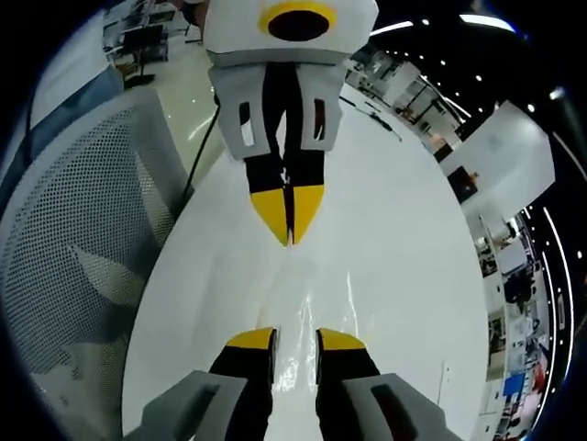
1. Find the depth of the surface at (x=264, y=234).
roughly 25.2 centimeters
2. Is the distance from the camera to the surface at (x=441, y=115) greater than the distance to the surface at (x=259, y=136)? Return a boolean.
true
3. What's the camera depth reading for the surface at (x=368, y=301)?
roughly 27.2 centimeters
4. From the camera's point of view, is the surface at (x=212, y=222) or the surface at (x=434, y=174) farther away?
the surface at (x=434, y=174)
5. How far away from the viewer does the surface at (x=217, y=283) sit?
roughly 19.9 centimeters
